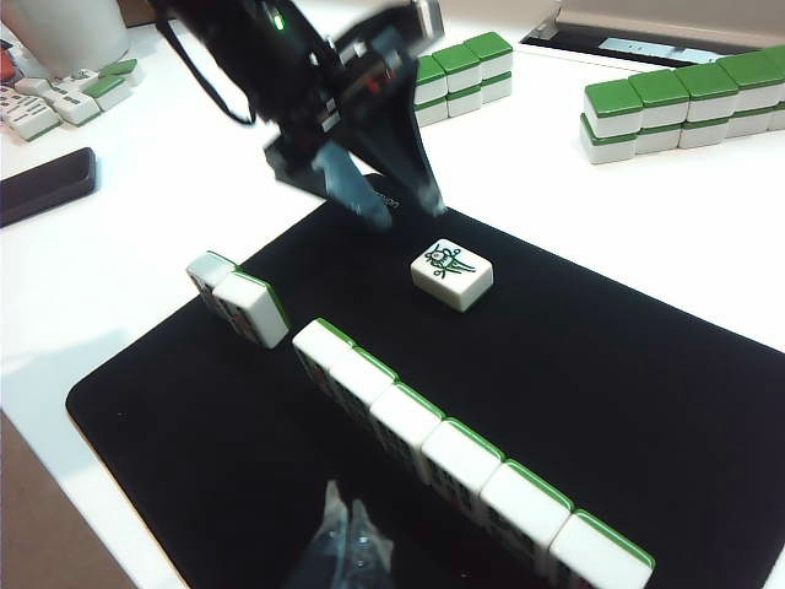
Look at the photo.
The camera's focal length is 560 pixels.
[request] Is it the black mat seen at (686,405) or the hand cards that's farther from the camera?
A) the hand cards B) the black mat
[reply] B
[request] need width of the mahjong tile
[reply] 2 inches
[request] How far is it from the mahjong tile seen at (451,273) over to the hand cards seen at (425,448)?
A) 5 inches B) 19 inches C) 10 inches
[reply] A
